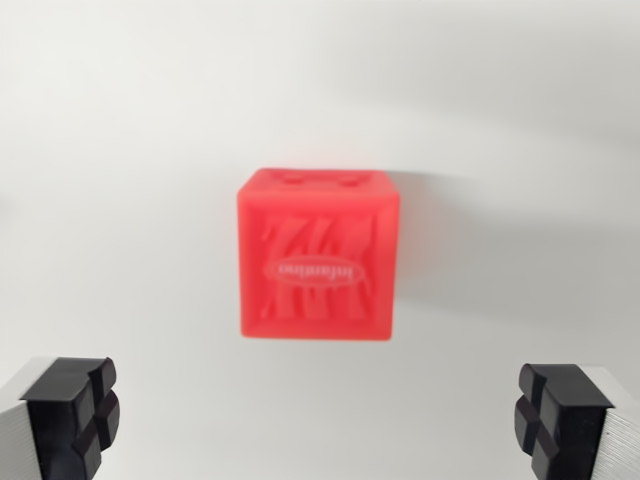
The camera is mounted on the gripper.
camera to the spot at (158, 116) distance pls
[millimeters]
Roughly 209 mm from the viewpoint.

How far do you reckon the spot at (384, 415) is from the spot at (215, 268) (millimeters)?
Looks like 109 mm.

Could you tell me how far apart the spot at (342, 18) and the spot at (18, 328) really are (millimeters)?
approx 200 mm

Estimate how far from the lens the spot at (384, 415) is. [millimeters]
Maybe 249 mm.

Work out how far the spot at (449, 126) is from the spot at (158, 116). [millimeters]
Around 120 mm, point to point.

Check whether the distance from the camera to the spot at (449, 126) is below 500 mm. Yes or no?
yes

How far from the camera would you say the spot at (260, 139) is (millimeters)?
The camera is 212 mm from the spot at (260, 139).

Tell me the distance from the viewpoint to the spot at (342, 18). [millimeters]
Its depth is about 199 mm.

